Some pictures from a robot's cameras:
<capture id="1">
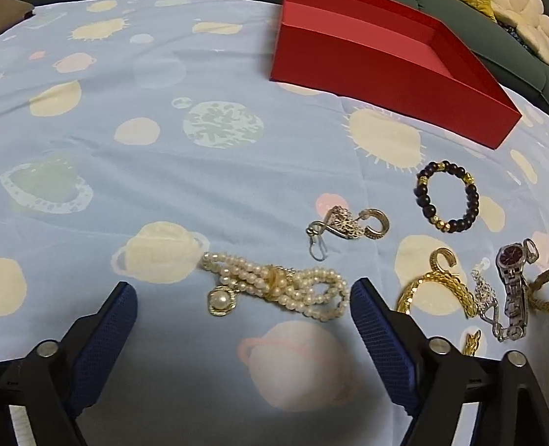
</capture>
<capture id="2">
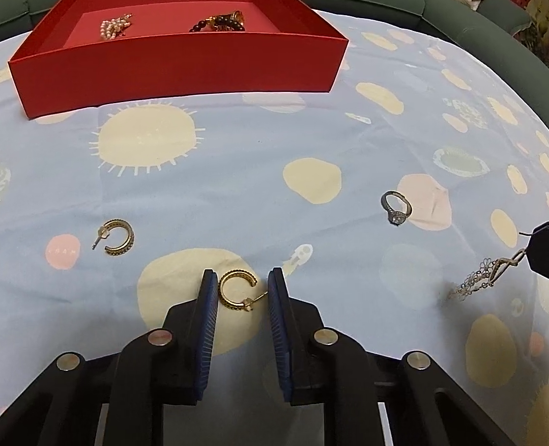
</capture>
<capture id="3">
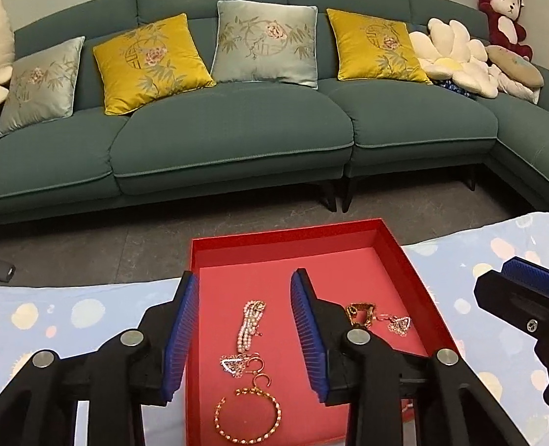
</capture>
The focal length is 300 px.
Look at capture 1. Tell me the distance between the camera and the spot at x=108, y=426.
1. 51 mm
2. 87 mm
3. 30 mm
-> 2
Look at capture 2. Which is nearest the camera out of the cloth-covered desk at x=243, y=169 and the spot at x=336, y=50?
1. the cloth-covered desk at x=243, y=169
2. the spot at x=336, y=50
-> 1
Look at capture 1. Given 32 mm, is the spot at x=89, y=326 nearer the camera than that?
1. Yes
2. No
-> 2
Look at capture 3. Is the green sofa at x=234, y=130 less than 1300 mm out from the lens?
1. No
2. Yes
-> 2
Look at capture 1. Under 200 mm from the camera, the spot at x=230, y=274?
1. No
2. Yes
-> 2
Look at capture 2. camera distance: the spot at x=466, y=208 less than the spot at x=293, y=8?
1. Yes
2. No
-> 1
